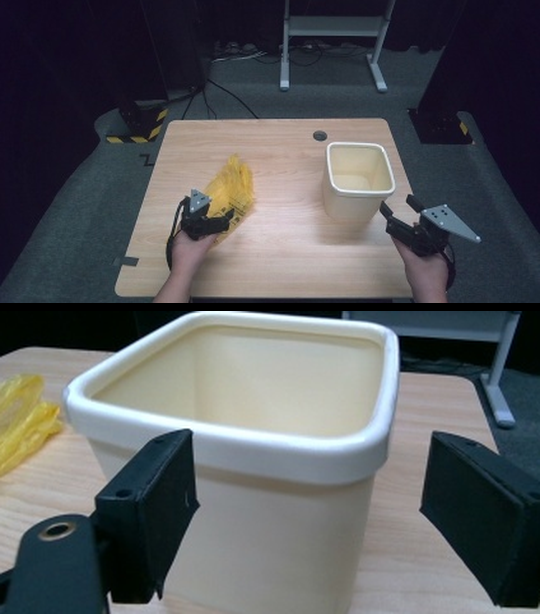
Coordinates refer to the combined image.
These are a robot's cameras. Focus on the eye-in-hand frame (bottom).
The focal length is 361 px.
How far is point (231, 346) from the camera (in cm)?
29.8
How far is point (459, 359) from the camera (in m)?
2.040
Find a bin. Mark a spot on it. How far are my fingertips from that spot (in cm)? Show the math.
Where the fingertips would meet: at (306, 449), depth: about 11.2 cm
Bin: at (259, 479), depth: about 16.1 cm
Forward = object depth - fingertip depth = 16.1 - 11.2 = 4.9 cm
Right of the fingertips: about -1.7 cm
Down from the fingertips: about 1.6 cm
Distance = sqrt(forward^2 + right^2 + down^2) = sqrt(4.9^2 + (-1.7)^2 + 1.6^2) = 5.4 cm
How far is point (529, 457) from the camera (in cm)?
133.6
